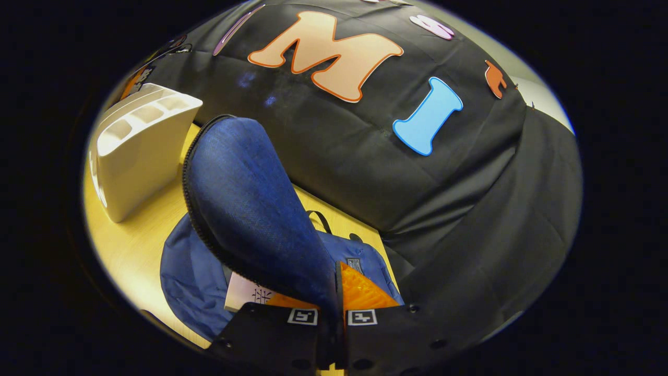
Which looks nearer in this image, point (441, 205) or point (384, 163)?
point (384, 163)

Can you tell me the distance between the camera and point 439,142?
47.8cm

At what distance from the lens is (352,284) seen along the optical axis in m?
0.102

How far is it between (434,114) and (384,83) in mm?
202

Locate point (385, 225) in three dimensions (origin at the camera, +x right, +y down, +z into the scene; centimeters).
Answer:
(20.7, 15.3, 66.3)

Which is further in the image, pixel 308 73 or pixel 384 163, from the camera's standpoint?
pixel 384 163

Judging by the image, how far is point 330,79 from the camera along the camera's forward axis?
364mm

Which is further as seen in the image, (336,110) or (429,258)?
(429,258)

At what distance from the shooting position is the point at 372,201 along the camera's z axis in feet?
1.940

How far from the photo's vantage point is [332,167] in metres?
0.516

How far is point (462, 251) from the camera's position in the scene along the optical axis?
0.599m

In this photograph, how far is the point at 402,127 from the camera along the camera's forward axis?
44.6cm

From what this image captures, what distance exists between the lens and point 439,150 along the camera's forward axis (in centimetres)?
49.3

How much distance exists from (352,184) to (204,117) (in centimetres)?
62.3

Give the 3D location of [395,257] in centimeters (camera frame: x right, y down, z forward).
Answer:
(30.7, 37.8, 76.5)

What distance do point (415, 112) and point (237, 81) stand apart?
0.573 meters

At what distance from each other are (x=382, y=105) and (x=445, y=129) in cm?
25.2
